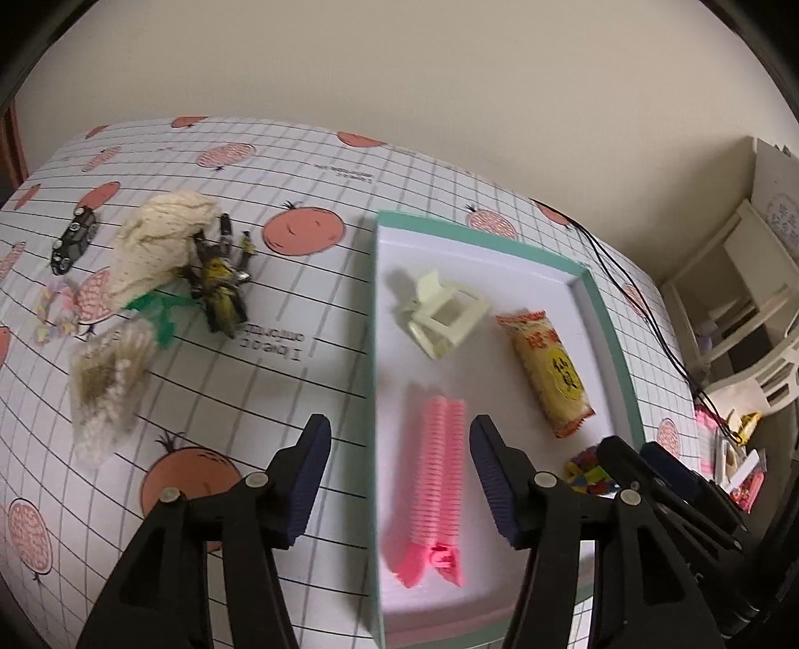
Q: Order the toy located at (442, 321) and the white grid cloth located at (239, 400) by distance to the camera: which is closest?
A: The white grid cloth
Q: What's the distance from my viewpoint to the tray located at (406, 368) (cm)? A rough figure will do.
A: 20 centimetres
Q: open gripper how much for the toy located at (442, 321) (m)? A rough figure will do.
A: 0.04 metres
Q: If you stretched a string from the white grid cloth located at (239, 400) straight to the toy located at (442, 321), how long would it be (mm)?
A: 131 millimetres
